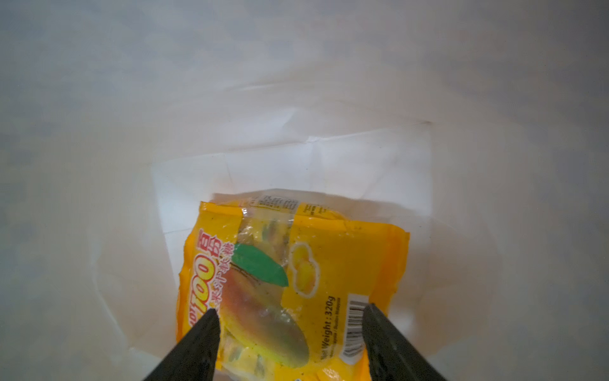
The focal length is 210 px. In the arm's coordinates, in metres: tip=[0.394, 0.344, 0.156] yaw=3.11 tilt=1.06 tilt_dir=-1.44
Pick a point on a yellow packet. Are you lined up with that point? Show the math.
Yellow packet: pixel (290, 267)
Spot straight below the gripper: (312, 320)
Error right in the picture ≈ -0.011 m
Error up in the picture ≈ 0.027 m
Picture right, in the arm's axes = (cos(yaw), sin(yaw)) = (cos(3.11), sin(3.11)) = (-1.000, 0.032)
Picture up, in the arm's axes = (-sin(yaw), cos(yaw)) = (-0.032, -1.000)
Move = error right × picture right + error up × picture up = -0.011 × (-1.000, 0.032) + 0.027 × (-0.032, -1.000) = (0.010, -0.027) m
Goal = tip + move = (0.394, 0.344) + (0.010, -0.027) = (0.404, 0.317) m
Length of the move = √(0.010² + (-0.027)²) = 0.029 m
Lined up (within 0.02 m)? 0.029 ≥ 0.02, so no
